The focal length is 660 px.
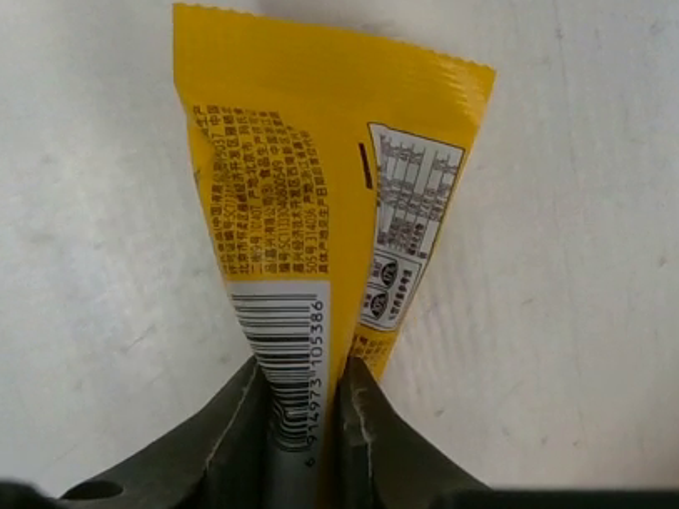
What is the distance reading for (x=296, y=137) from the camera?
124mm

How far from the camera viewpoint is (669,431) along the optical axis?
181 millimetres

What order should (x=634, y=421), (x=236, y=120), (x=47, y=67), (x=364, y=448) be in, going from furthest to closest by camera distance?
(x=634, y=421)
(x=47, y=67)
(x=236, y=120)
(x=364, y=448)

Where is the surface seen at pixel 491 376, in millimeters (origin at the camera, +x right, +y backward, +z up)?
(41, -175, -33)

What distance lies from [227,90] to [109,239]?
6.2 centimetres

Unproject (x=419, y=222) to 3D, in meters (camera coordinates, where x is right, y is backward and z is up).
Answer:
(0.017, -0.140, 0.007)

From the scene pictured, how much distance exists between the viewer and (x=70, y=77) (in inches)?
6.10

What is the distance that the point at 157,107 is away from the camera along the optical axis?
0.157 metres

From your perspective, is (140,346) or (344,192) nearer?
(344,192)

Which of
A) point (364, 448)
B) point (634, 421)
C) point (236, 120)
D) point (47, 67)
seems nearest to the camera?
point (364, 448)

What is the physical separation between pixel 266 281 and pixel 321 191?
2.0cm

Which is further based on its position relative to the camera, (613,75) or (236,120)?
(613,75)

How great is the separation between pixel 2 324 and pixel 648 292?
16.9cm

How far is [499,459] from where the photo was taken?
181 millimetres

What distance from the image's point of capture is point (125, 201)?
16.1 cm

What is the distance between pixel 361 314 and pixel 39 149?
0.287ft

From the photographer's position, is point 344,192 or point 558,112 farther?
point 558,112

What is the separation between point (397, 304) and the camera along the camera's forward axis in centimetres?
14.3

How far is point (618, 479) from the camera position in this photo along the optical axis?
0.603 ft

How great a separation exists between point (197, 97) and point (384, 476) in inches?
2.95

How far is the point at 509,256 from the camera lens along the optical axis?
169 millimetres

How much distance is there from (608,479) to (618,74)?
0.111 m

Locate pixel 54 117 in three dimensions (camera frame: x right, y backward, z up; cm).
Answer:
(-6.8, -15.6, 3.2)
